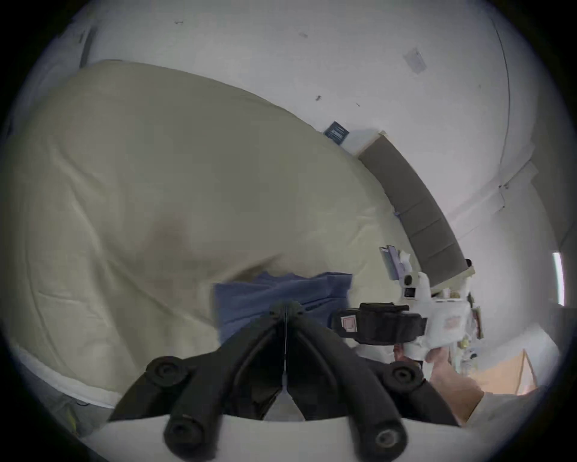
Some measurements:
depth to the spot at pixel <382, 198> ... 92.1 cm
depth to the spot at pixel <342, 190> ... 63.8 cm
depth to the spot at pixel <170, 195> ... 22.1 cm
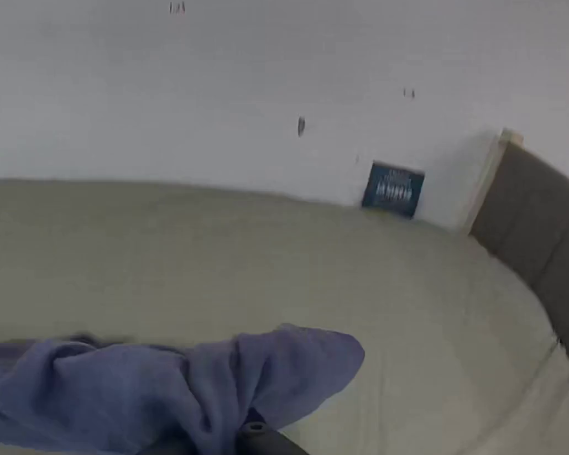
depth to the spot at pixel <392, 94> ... 77.5 cm
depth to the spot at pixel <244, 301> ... 46.0 cm
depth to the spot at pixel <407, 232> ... 78.0 cm
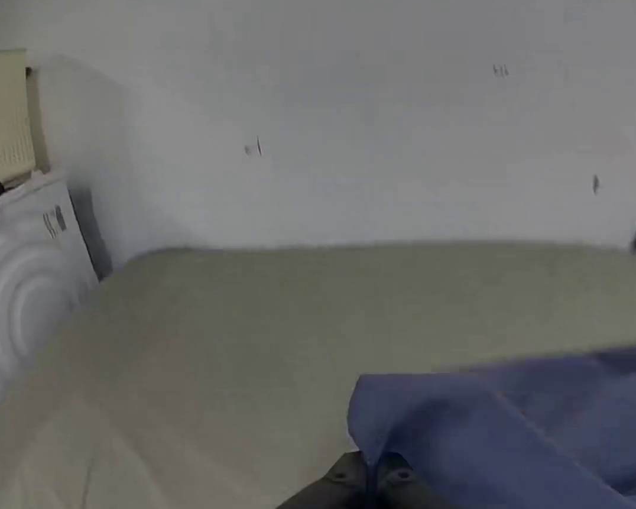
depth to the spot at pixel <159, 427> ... 36.4 cm
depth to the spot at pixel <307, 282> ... 69.1 cm
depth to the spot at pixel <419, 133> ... 79.9 cm
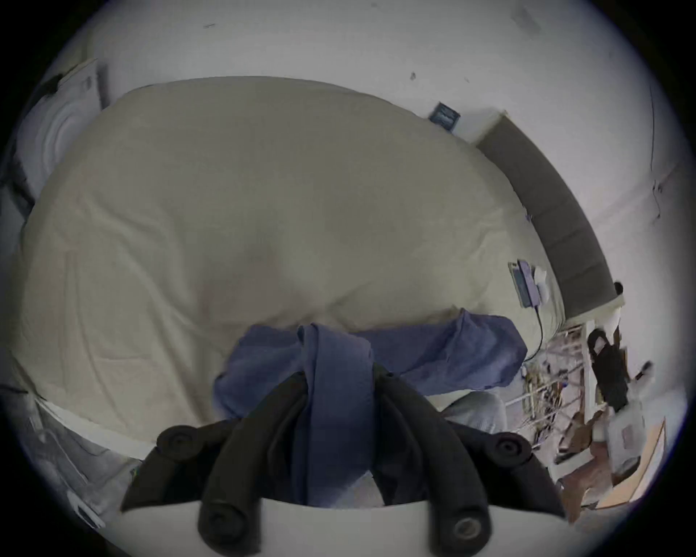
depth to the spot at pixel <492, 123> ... 79.9 cm
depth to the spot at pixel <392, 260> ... 32.2 cm
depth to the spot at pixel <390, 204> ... 37.6 cm
